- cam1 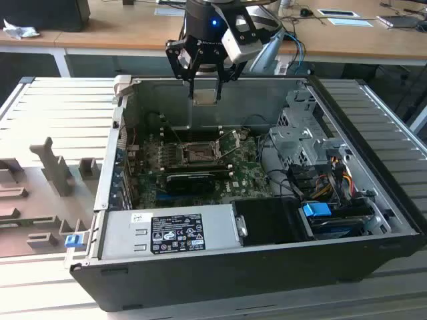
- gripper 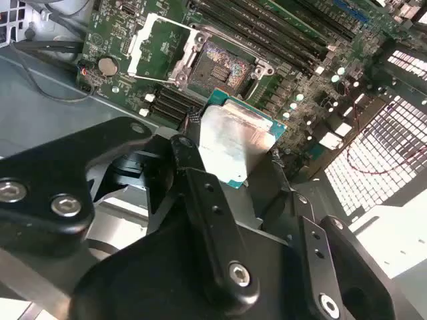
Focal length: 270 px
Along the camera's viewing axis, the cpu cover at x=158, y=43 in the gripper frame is 27.7 centimeters out.
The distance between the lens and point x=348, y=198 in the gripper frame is 27.2 centimeters.
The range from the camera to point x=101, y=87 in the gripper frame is 30.7 centimeters.
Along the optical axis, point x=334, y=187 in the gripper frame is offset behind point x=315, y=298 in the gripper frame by 23.1 centimeters.
